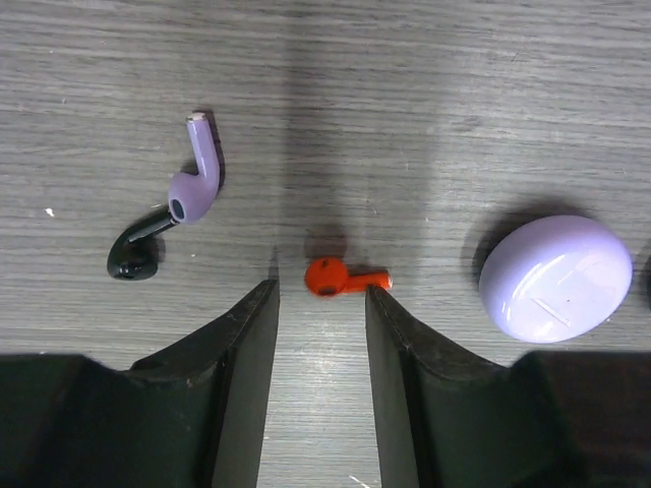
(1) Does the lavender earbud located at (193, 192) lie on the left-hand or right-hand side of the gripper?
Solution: Left.
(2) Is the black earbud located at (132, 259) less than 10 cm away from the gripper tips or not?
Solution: Yes.
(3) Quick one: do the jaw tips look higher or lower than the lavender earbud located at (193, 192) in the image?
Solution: Lower.
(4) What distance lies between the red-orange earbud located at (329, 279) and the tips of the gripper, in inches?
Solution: 0.4 in.
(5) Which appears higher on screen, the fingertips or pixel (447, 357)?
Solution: The fingertips.
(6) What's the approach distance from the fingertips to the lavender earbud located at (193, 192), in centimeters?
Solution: 0.6 cm.
